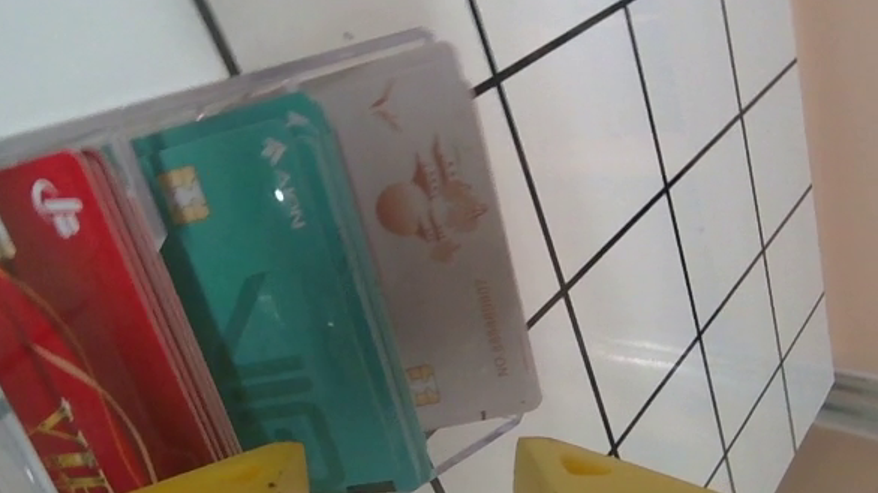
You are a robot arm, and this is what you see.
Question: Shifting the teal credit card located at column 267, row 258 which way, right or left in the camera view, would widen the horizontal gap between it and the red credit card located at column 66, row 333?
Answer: Right

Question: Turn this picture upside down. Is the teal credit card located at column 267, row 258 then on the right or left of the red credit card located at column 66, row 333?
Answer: Left

